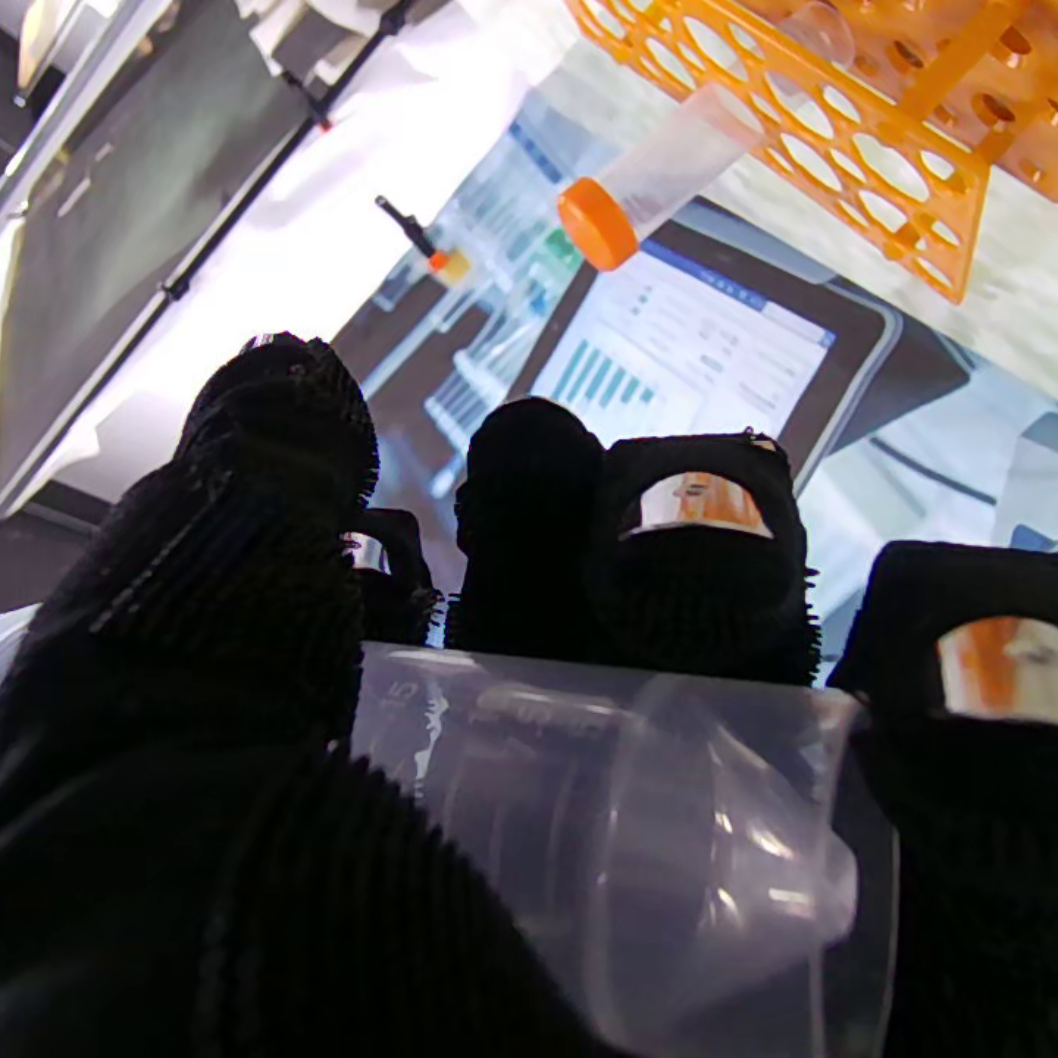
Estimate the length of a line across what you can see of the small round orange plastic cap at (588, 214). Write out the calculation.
Physical size ≈ 3.3 cm
Edge pixels: (567, 188), (625, 260)
Apparent size = √((625 - 567)² + (260 - 188)²) = 92 px
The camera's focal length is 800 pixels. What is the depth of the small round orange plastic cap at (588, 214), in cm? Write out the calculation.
Distance = focal length × physical size / apparent size = 800 × 3.3 / 92 = 28.7 cm
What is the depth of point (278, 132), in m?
1.370
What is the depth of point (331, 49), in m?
1.408
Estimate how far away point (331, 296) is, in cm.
115.3
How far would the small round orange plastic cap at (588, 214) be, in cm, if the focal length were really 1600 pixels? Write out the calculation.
Distance = focal length × physical size / apparent size = 1600 × 3.3 / 92 = 57.4 cm
